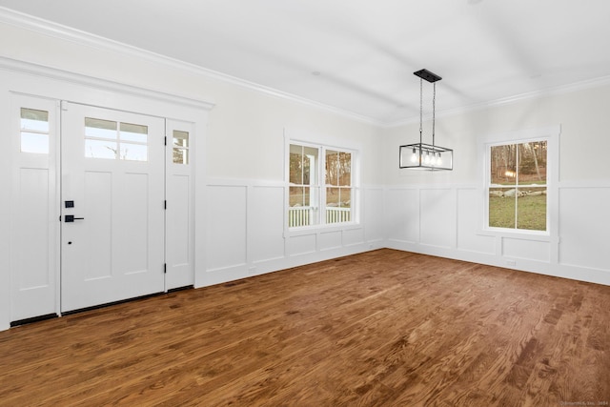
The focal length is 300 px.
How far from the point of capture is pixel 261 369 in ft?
6.89

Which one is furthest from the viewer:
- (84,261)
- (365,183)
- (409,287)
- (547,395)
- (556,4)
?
(365,183)

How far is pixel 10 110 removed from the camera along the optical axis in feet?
9.07

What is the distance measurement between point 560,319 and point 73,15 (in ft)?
18.2

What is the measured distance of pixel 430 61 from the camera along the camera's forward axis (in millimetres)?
3668

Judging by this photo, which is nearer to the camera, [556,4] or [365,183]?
[556,4]

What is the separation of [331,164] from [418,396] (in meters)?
4.49

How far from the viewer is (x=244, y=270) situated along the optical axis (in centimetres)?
442

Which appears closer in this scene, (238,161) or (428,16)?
(428,16)

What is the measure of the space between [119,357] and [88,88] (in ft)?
8.89

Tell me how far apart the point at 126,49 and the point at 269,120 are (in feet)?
6.65

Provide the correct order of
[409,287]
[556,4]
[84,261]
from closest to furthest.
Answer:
[556,4] < [84,261] < [409,287]

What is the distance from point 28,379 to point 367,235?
5.53 m

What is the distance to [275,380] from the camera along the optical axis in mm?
1974

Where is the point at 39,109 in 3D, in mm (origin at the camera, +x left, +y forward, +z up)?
(2600, 2908, 924)

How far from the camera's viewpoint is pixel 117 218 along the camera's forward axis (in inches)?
132

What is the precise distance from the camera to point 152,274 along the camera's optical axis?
3607mm

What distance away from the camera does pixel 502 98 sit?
5023 millimetres

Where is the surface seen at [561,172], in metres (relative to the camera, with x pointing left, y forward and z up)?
(-3.90, 4.51, 0.46)

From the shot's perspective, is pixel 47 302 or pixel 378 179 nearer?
pixel 47 302

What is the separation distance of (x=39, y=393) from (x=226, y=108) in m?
3.49

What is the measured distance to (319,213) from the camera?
18.6 ft

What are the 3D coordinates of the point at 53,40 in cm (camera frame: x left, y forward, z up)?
(249, 295, 162)
